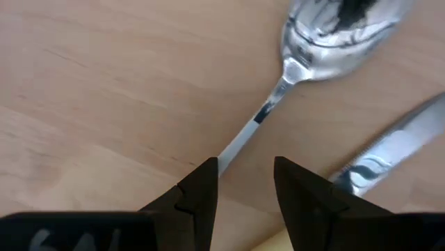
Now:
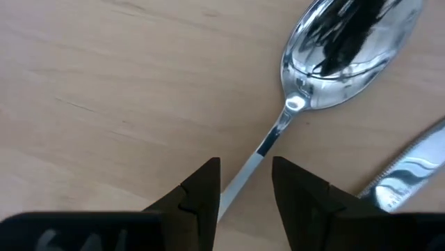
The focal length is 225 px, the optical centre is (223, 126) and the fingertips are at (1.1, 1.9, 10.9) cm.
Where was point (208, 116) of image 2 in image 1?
[207, 80]
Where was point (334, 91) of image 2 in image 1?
[334, 61]
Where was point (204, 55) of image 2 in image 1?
[205, 15]
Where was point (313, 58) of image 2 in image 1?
[319, 21]
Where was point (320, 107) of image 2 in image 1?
[317, 79]
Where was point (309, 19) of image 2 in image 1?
out of view
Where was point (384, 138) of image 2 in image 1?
[373, 116]
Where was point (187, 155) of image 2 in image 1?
[184, 119]
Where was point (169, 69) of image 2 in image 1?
[168, 27]
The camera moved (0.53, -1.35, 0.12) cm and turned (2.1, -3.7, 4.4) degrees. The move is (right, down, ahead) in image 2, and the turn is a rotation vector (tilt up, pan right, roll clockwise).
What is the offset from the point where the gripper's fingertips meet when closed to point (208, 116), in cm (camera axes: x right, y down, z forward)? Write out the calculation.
Same point in image 1: (207, 80)
Lens distortion: small
With the camera's turn undone = (207, 80) rotated by (-2.1, 3.7, -4.4) degrees = (218, 89)
Parallax in y = 89 - 116 = -27 px
Pixels from centre = 89 - 126 = -37 px
Depth = (focal length × move down - pixels from centre × move ahead) / parallax = (225 × (-1.35) - (-37) × 0.12) / (-27) = (-303.75 - (-4.44)) / (-27) = -299.31 / (-27) = 11.1 cm
Right of the camera = (x - centre x) × depth / focal length = (208 - 223) × 11.1 / 225 = -0.7 cm
Down from the camera = (y - centre y) × depth / focal length = (116 - 126) × 11.1 / 225 = -0.5 cm
From the fingertips = (right, down, depth) - fingertips = (-0.7, -0.5, 11.1) - (1.1, 1.9, 10.9) = (-1.8, -2.4, 0.2) cm
Between the fingers? no
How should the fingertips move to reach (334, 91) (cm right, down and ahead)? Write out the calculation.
Same point in image 1: (334, 61)
Lens distortion: small
With the camera's turn undone = (334, 61) rotated by (-2.1, 3.7, -4.4) degrees = (346, 59)
Parallax in y = 59 - 91 = -32 px
Pixels from centre = 59 - 126 = -67 px
Depth = (focal length × move down - pixels from centre × move ahead) / parallax = (225 × (-1.35) - (-67) × 0.12) / (-32) = (-303.75 - (-8.04)) / (-32) = -295.71 / (-32) = 9.2 cm
Right of the camera = (x - centre x) × depth / focal length = (334 - 223) × 9.2 / 225 = 4.5 cm
Down from the camera = (y - centre y) × depth / focal length = (91 - 126) × 9.2 / 225 = -1.4 cm
From the fingertips = (right, down, depth) - fingertips = (4.5, -1.4, 9.2) - (1.1, 1.9, 10.9) = (3.4, -3.3, -1.7) cm
Between the fingers? no
